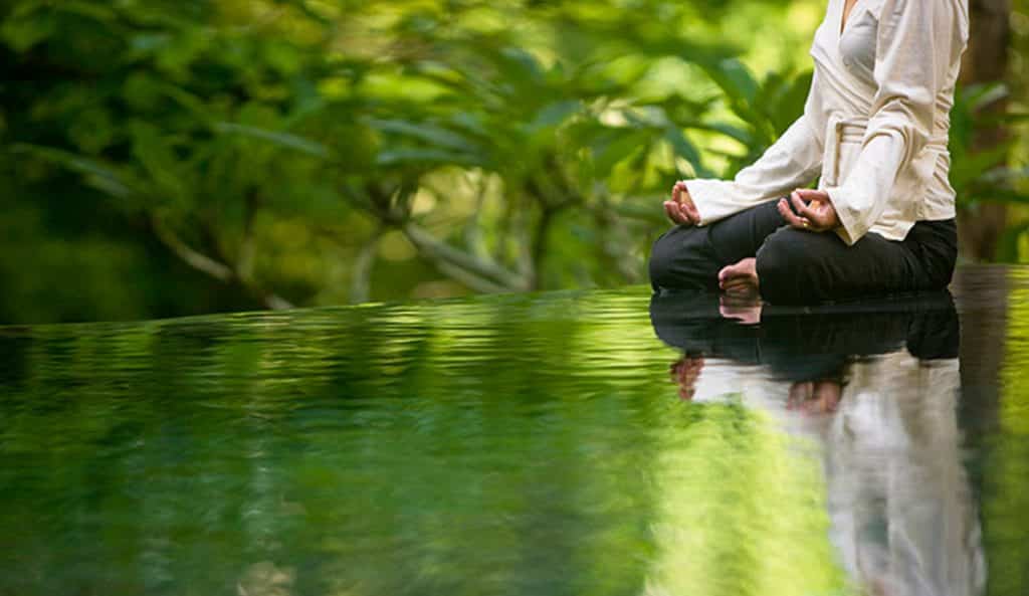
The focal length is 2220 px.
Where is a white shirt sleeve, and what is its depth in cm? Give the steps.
Location: (768, 168)
Opposite edges: (701, 219), (819, 129)
Apparent span = sqrt((819 - 701)^2 + (219 - 129)^2) = 148 px
Real span ≈ 31.3 cm
Depth = focal length * real span / apparent span = 2220 * 31.3 / 148 = 469.5 cm
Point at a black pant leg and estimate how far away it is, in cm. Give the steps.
Location: (842, 266)
Opposite edges: (758, 266), (947, 277)
Apparent span = sqrt((947 - 758)^2 + (277 - 266)^2) = 189 px
Real span ≈ 36.3 cm
Depth = focal length * real span / apparent span = 2220 * 36.3 / 189 = 426.4 cm
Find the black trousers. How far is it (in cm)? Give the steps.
Location: (807, 259)
Opposite edges: (652, 253), (952, 262)
Apparent span = sqrt((952 - 652)^2 + (262 - 253)^2) = 300 px
Real span ≈ 59.5 cm
Depth = focal length * real span / apparent span = 2220 * 59.5 / 300 = 440.3 cm
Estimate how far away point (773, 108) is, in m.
5.996
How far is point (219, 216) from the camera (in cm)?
669.2
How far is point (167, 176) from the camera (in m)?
6.334
